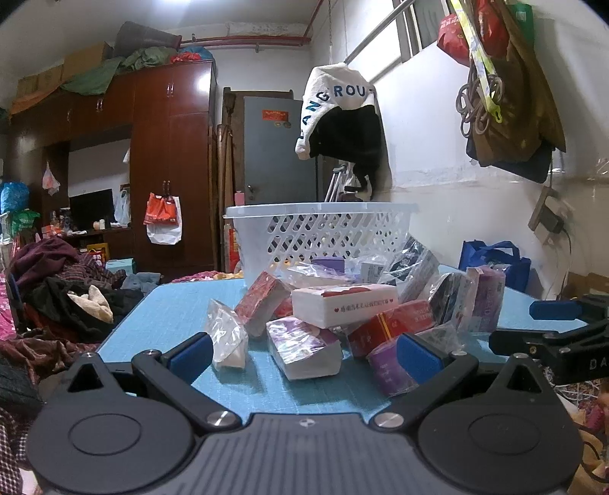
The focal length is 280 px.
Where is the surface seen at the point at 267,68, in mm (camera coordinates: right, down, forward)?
(-420, -2334, 2655)

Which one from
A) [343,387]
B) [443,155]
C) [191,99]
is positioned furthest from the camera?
[191,99]

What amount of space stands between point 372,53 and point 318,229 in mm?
1721

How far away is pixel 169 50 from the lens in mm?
1987

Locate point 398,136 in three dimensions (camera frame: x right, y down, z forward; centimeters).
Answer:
(49.6, -70.4, 131.7)

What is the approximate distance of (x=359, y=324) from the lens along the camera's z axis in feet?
0.699

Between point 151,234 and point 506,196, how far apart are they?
2573 mm

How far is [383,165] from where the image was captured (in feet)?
4.949

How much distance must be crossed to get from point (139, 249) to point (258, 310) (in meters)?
2.583

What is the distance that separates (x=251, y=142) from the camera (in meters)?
2.648

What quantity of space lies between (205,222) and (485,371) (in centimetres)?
259.2

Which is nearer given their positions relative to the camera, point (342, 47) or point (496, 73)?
point (496, 73)

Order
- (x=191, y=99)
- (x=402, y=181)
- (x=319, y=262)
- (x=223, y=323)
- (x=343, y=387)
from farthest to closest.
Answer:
(x=191, y=99) > (x=402, y=181) > (x=319, y=262) > (x=223, y=323) > (x=343, y=387)

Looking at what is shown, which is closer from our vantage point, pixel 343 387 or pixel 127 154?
pixel 343 387

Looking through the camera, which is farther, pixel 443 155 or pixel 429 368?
pixel 443 155

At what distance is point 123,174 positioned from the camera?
2.507 m

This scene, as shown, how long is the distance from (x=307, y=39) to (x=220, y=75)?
1.108m

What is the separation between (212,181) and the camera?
98.60 inches

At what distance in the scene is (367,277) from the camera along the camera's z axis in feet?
0.984

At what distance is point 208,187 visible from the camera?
238.6cm

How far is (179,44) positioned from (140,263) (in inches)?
95.37

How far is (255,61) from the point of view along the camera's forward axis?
2610 mm

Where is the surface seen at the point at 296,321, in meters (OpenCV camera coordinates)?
(-0.006, 0.042, 0.233)
